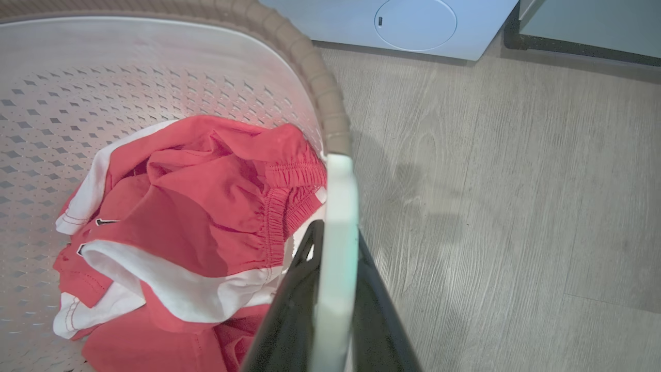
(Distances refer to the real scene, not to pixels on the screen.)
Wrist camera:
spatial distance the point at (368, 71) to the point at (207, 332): 0.439 meters
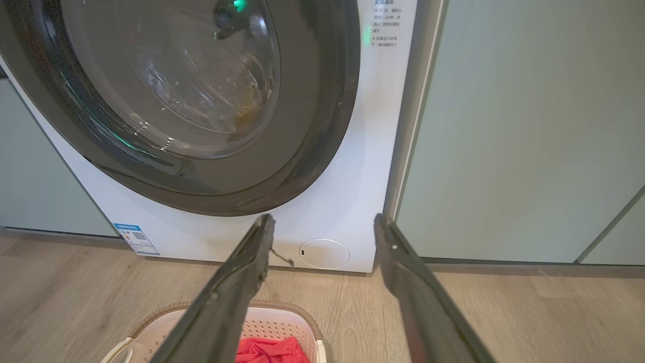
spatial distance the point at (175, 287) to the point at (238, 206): 0.348 meters
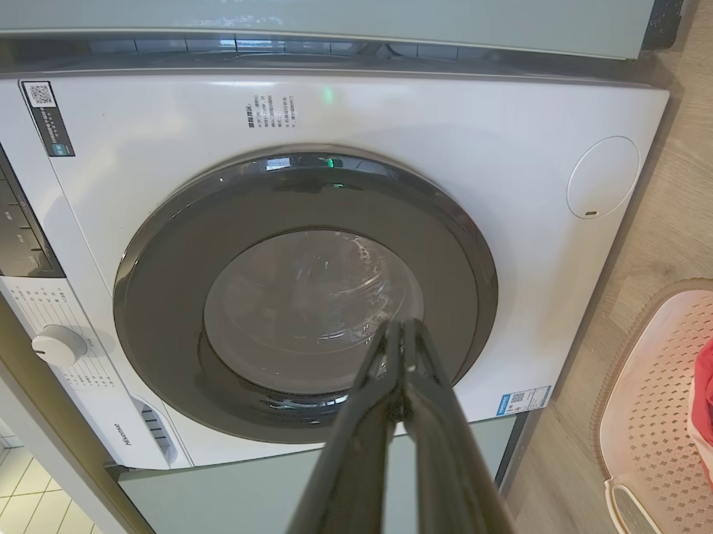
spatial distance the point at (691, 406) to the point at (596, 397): 0.255 meters
